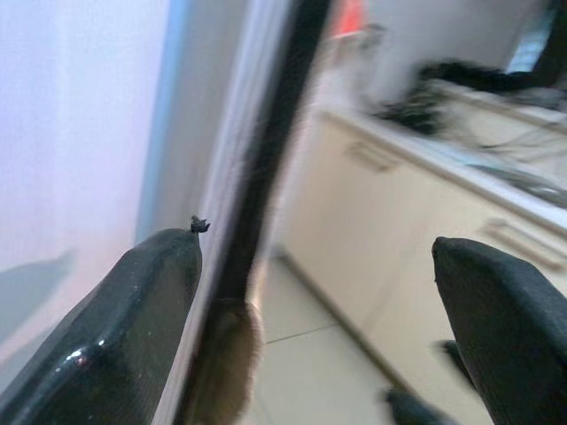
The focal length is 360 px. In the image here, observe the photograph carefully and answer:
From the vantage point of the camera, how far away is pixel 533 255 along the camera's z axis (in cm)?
82.3

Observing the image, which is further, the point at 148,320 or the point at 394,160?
the point at 394,160

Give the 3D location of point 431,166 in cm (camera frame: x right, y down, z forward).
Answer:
(36.5, -11.6, 90.3)

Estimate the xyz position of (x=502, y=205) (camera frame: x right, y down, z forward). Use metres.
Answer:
(0.511, -0.018, 0.850)

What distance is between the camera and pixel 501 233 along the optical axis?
849 mm

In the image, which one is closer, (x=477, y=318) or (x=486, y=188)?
(x=477, y=318)

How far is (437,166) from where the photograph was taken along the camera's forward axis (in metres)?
0.90

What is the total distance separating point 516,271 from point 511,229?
91.0cm

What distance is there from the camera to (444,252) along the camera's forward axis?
0.307 ft

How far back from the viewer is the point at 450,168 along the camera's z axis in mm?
893

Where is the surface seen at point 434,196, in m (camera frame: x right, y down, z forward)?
(0.370, -0.043, 0.900)

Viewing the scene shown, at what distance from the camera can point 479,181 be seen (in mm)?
875

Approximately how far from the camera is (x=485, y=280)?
7.7cm

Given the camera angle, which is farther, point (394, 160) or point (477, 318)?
point (394, 160)

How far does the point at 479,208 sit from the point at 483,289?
89.1cm

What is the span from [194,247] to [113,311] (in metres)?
0.03

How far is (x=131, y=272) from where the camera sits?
0.07 m

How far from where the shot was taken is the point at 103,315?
0.199 ft

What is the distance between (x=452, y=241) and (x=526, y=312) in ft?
0.10

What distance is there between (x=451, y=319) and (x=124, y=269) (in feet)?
0.26
